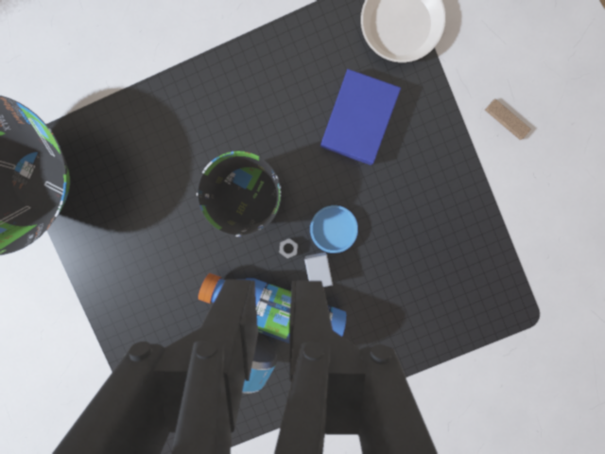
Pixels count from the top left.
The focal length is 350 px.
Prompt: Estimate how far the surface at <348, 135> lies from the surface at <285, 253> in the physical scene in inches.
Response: 5.7 in

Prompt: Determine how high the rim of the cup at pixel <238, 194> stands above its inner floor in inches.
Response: 2.2 in

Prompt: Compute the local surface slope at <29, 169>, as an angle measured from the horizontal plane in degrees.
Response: 0 degrees

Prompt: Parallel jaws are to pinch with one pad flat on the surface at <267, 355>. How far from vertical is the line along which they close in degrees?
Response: 90 degrees

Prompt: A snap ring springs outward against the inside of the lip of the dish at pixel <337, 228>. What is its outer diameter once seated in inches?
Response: 1.9 in

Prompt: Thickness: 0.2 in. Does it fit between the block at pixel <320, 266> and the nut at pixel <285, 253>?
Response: yes

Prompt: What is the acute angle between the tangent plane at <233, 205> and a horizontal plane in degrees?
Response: 0 degrees

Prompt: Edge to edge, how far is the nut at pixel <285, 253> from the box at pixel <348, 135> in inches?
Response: 4.3 in

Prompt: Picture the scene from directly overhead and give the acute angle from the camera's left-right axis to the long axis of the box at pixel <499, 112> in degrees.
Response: 40 degrees

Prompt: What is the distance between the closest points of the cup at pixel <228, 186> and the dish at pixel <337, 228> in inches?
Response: 1.6 in

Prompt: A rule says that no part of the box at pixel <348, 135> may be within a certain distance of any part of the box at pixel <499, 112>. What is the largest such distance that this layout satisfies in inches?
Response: 3.9 in

